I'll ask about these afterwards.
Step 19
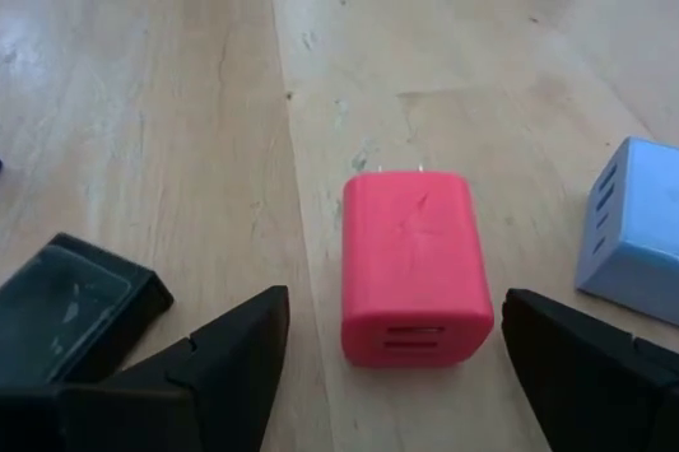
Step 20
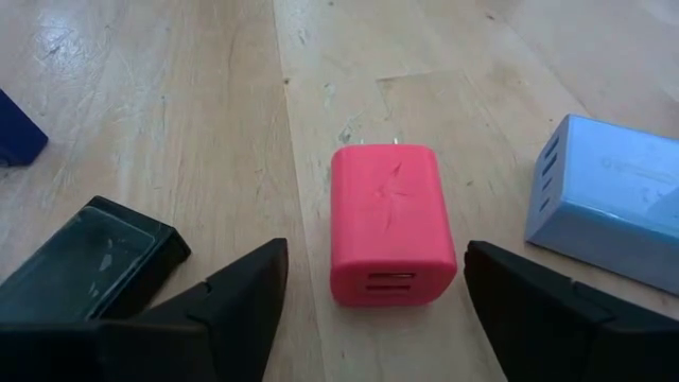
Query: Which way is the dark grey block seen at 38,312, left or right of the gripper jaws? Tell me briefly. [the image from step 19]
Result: Hmm, left.
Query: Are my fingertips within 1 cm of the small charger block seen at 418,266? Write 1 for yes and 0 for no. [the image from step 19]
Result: 0
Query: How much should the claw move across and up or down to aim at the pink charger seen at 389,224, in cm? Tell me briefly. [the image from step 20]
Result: Adjust 0.2 cm to the right and 1.9 cm up.
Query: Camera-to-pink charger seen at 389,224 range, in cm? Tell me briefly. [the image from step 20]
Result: Approximately 8.5 cm.
